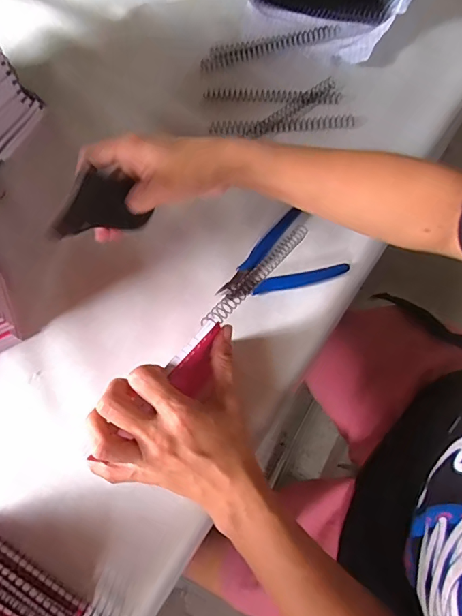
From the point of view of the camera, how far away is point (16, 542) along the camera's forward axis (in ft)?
1.139

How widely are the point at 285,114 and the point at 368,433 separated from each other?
1.227ft

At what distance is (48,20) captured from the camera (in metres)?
0.533

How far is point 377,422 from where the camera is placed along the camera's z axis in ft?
1.667

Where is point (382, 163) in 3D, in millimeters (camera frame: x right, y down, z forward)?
(121, -115, 348)

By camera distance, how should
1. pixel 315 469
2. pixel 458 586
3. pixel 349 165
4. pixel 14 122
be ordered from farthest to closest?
pixel 315 469, pixel 14 122, pixel 349 165, pixel 458 586

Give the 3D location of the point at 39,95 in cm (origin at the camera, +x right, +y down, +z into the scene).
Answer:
(-22.8, -25.3, 51.6)

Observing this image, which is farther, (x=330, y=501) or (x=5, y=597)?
(x=330, y=501)

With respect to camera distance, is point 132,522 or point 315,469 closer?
point 132,522

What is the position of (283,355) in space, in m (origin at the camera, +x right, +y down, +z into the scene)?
(0.050, 0.045, 0.413)

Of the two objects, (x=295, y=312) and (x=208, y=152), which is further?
(x=295, y=312)

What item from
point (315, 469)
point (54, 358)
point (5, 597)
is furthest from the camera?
point (315, 469)

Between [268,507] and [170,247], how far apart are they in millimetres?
257

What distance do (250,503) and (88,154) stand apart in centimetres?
29.1

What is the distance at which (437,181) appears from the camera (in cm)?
34.1

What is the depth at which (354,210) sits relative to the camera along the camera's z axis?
36.4cm

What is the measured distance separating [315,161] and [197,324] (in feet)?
0.575

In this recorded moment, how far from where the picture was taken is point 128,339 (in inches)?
16.13

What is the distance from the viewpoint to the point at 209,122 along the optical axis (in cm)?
47.9

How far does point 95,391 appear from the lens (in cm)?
39.7

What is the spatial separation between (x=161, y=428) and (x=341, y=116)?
0.379 m

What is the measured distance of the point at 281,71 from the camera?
0.513 metres

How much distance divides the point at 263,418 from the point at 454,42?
53.1cm
